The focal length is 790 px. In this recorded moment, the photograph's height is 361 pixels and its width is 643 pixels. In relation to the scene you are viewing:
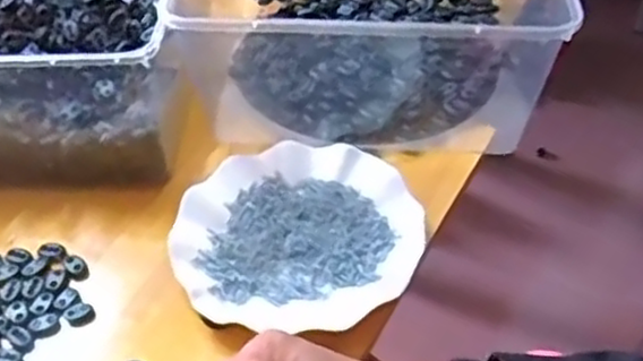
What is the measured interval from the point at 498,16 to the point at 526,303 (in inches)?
20.07

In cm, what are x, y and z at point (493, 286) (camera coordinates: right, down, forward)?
(25.5, 15.9, 117.1)

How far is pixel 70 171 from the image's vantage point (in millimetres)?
627

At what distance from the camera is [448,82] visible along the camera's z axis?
2.335 ft

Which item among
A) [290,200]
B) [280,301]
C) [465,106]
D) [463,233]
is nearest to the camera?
[280,301]

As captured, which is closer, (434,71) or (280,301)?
(280,301)

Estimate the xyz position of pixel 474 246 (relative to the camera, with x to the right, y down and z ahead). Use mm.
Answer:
(235, 101, 1208)

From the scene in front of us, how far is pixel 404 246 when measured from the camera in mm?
579

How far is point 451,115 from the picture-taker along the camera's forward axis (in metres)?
0.69

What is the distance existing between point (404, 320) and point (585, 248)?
0.34 meters

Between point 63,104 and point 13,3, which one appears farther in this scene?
point 13,3

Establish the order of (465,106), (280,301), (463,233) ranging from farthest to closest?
(463,233) → (465,106) → (280,301)

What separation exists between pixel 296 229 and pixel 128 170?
5.73 inches

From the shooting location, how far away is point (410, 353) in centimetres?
109.8

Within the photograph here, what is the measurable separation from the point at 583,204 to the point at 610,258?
0.356 feet

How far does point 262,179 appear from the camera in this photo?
0.64m

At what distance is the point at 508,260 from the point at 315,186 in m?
0.65

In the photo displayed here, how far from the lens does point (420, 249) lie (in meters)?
0.58

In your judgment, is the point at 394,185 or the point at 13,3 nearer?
the point at 394,185

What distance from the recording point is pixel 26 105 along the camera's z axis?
0.68m

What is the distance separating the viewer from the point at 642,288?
1195 millimetres

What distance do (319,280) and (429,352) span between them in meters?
0.57

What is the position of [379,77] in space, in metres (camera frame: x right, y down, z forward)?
(0.052, -0.092, 0.716)
